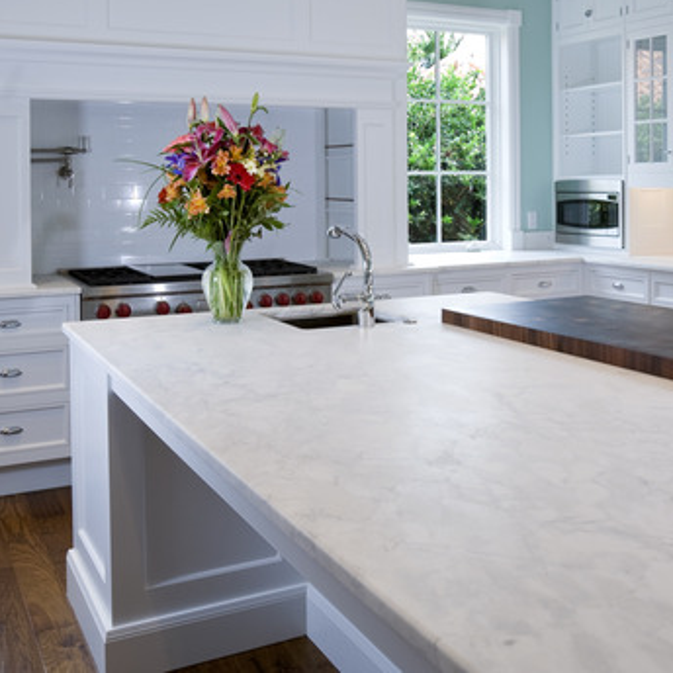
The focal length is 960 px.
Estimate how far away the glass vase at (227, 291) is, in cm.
289.1
